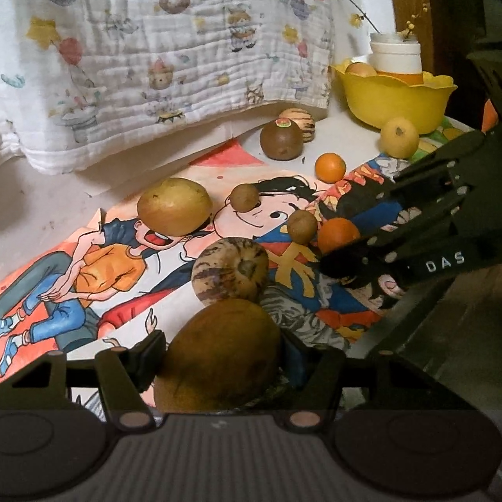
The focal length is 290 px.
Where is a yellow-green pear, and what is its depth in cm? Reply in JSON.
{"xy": [174, 205], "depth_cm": 24.3}
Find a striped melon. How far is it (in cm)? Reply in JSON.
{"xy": [231, 272], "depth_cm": 17.5}
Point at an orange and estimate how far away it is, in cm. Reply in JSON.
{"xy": [338, 234], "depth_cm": 18.7}
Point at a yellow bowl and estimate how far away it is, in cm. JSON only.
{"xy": [393, 104], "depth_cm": 30.7}
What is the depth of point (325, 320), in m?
0.181
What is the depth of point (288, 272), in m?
0.215
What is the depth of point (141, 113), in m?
0.238
